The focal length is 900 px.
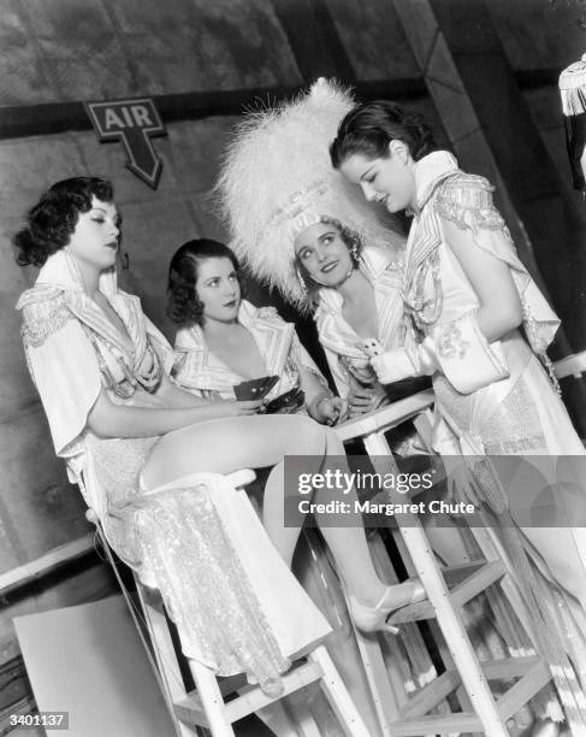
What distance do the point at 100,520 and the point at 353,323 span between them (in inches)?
49.3

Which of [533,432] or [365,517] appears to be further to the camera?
[365,517]

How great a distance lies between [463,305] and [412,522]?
62 centimetres

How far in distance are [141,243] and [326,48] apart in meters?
1.58

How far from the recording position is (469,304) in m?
2.42

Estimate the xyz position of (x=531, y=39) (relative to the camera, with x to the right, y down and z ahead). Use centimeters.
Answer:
(139, -192, 523)

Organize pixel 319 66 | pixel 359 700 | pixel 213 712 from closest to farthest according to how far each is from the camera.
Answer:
pixel 213 712 → pixel 359 700 → pixel 319 66

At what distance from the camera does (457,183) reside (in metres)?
2.42

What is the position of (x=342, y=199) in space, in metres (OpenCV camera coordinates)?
(0.17, -0.59, 3.15)

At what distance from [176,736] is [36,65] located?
2507 mm

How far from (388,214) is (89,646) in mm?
1812

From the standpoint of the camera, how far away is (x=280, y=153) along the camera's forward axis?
3088 mm

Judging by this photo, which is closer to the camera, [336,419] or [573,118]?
[573,118]

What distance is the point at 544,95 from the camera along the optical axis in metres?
5.18

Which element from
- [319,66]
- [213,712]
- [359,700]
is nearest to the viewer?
[213,712]

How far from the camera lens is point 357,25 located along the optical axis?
4754mm

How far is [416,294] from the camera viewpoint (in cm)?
257

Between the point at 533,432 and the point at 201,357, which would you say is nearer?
the point at 533,432

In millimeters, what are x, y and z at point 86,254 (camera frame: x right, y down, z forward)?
(-612, -336, 2658)

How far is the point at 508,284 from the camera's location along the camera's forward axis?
2.36m

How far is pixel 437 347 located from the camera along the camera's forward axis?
2428 millimetres

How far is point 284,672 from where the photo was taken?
2297mm

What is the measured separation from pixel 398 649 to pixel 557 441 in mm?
991
